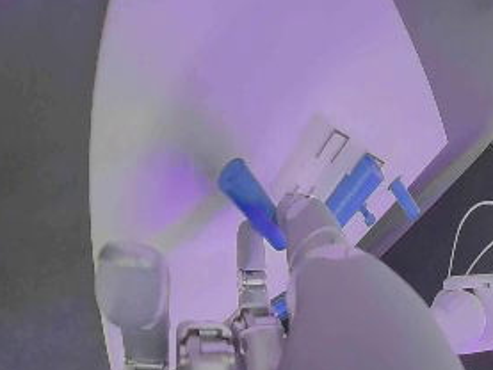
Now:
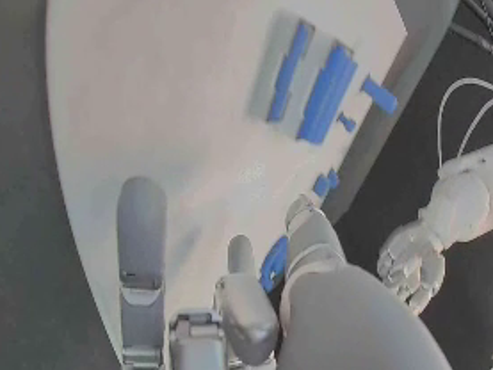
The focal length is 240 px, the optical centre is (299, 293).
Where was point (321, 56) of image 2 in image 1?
[349, 163]
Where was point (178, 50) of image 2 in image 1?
[219, 129]
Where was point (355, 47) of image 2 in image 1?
[384, 159]
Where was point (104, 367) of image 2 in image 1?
[90, 348]
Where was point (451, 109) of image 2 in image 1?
[470, 226]
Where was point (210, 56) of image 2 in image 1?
[247, 139]
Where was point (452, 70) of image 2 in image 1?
[482, 188]
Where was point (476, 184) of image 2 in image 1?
[475, 305]
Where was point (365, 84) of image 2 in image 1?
[394, 184]
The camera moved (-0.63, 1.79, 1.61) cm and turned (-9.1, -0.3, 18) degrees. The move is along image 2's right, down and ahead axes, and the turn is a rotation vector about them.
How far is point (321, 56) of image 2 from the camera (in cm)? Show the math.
Match in image 1: (349, 163)
Lens distortion: too large to triangulate
Depth by eye ≈ 12.2 cm
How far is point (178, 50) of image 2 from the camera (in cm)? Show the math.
Match in image 1: (219, 129)
Lens distortion: too large to triangulate
Depth by eye ≈ 6.9 cm
